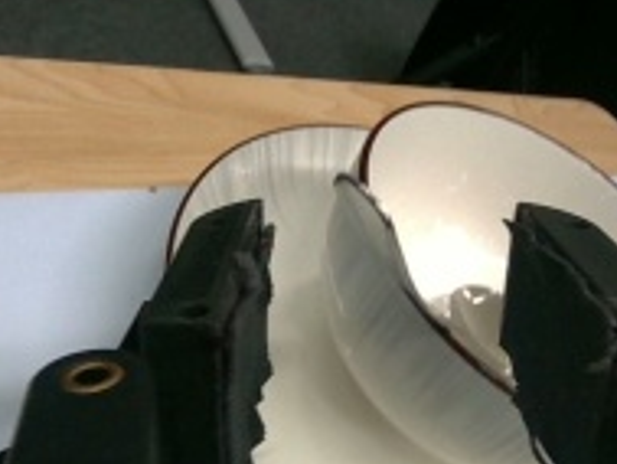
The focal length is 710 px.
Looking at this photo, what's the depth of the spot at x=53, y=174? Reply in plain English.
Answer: The spot at x=53, y=174 has a depth from the camera of 259 millimetres.
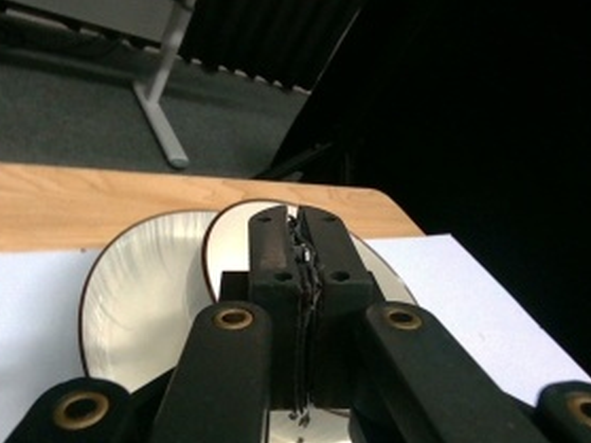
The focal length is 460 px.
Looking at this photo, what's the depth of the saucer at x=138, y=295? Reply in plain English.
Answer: The saucer at x=138, y=295 has a depth from the camera of 215 millimetres.
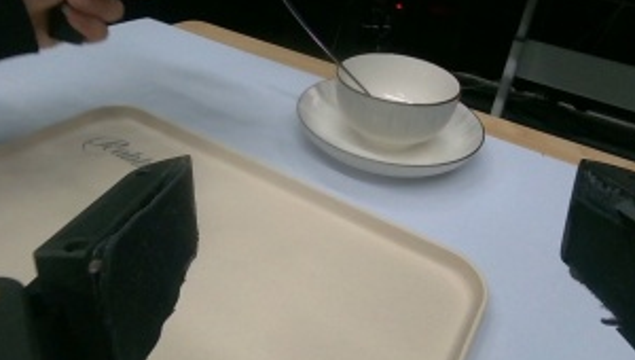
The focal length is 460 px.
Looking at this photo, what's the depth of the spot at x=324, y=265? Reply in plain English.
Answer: The spot at x=324, y=265 has a depth from the camera of 315 millimetres.
